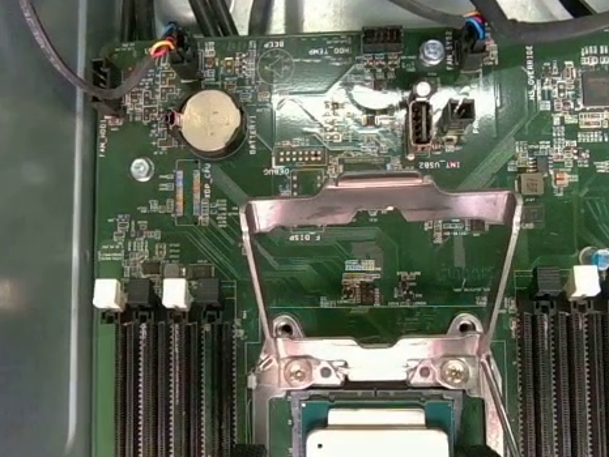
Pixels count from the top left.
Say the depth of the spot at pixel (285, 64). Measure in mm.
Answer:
170 mm.
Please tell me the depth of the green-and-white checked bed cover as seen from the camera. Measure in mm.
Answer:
Not in view.
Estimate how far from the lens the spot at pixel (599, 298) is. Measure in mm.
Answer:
143 mm.
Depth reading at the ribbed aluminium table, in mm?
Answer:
Not found.
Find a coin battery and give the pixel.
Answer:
(208, 120)
